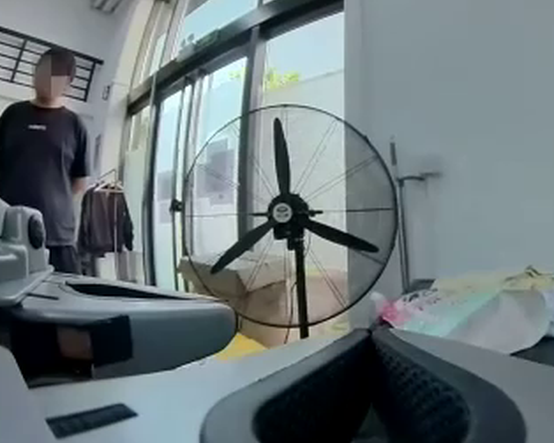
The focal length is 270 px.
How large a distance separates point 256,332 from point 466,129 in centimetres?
119.4

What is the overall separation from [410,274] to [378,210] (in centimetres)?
27.2

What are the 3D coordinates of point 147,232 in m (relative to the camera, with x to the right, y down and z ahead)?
(-1.296, 0.114, 2.774)

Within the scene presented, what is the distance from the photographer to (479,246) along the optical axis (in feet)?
2.386

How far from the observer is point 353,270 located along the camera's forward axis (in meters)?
1.010

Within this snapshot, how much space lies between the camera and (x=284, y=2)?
63.49 inches

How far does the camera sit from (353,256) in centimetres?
101.1

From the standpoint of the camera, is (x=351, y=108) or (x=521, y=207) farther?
(x=351, y=108)

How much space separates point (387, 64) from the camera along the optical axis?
0.928m

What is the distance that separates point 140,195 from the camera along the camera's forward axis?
2.963 metres

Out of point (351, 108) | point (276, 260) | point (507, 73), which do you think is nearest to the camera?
point (507, 73)

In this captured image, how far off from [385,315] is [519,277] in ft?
0.951

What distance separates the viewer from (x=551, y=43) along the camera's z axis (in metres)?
0.485

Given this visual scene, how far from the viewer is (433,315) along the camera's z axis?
0.292 metres

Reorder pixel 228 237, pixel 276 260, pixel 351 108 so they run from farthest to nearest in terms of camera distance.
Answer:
pixel 228 237, pixel 276 260, pixel 351 108

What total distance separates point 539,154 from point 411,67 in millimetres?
601

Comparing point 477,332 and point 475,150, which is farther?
point 475,150

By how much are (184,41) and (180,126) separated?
89.1cm

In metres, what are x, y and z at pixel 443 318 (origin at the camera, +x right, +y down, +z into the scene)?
(0.186, 0.121, 0.264)

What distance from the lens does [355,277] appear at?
989 millimetres

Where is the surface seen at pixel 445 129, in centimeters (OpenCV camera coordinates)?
(58.6, -33.5, 78.9)

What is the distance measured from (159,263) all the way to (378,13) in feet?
8.815
